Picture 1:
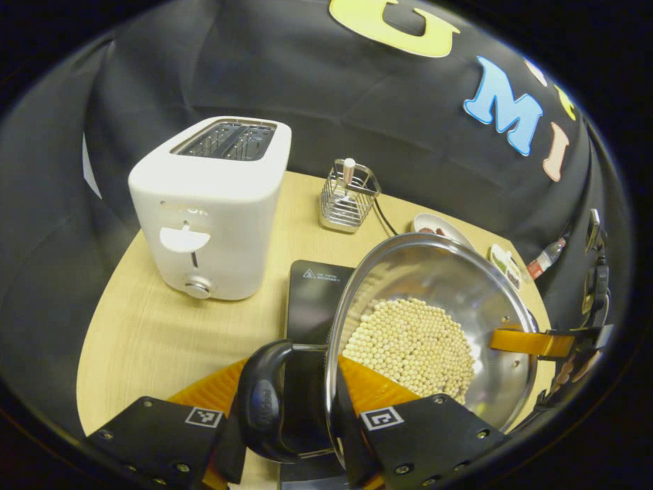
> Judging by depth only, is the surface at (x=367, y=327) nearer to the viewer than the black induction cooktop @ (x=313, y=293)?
yes
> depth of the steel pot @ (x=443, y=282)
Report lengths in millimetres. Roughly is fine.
Somewhere near 249 millimetres.
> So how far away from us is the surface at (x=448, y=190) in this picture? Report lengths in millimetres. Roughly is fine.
Close to 631 millimetres.
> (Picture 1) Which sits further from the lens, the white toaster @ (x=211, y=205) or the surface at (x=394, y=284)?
Looks like the surface at (x=394, y=284).
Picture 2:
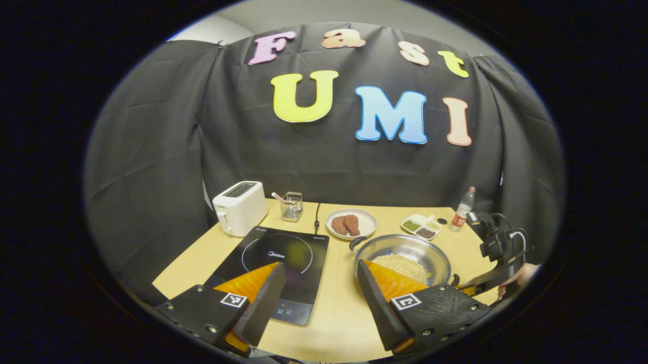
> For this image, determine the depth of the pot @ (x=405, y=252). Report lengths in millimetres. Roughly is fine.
About 466 millimetres from the camera.
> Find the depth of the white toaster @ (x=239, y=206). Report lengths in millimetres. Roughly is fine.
The camera is 534 millimetres from the white toaster @ (x=239, y=206).
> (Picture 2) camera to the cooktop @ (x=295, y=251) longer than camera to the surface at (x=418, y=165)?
no
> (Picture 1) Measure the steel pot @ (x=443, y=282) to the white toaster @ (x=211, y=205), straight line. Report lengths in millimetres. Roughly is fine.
My estimate is 264 millimetres.
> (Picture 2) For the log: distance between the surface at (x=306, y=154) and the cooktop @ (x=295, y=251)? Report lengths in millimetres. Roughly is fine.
The distance is about 539 millimetres.
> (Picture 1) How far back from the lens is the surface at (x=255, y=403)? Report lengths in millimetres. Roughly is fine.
Depth: 73 millimetres.
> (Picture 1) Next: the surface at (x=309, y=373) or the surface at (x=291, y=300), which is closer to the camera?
The surface at (x=309, y=373).
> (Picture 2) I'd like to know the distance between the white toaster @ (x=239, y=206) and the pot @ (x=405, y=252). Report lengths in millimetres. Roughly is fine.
624 millimetres or so.
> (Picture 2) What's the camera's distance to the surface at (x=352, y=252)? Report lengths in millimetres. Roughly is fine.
That's 515 millimetres.
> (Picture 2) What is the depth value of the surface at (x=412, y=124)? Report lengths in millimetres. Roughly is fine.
Roughly 682 millimetres from the viewpoint.
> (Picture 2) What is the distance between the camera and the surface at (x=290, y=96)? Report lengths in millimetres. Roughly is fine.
694 millimetres or so.
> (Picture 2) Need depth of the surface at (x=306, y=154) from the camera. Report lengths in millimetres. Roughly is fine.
It's about 809 millimetres away.
